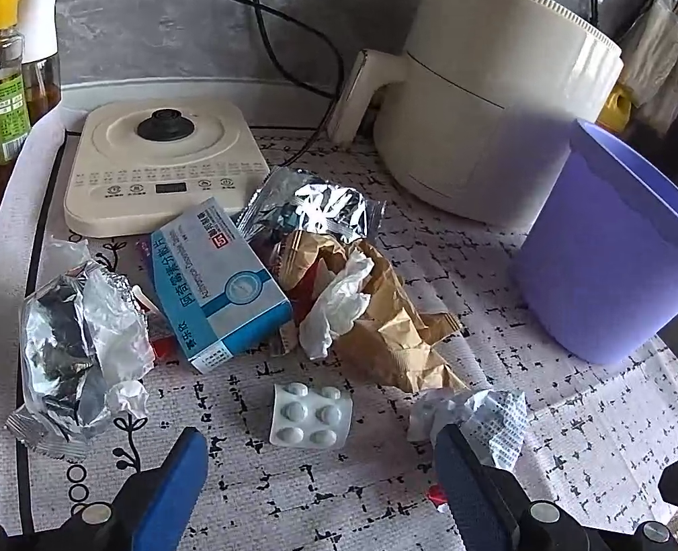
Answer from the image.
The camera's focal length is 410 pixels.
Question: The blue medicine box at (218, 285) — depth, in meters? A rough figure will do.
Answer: 0.23 meters

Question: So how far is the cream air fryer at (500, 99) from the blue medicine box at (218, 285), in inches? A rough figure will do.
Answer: 11 inches

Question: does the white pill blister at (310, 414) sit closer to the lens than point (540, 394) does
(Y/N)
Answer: Y

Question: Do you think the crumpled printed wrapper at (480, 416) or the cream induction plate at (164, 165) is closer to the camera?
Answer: the crumpled printed wrapper

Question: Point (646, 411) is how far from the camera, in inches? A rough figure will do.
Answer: 12 inches

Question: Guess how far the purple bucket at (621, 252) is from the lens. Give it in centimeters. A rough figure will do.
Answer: 25 centimeters

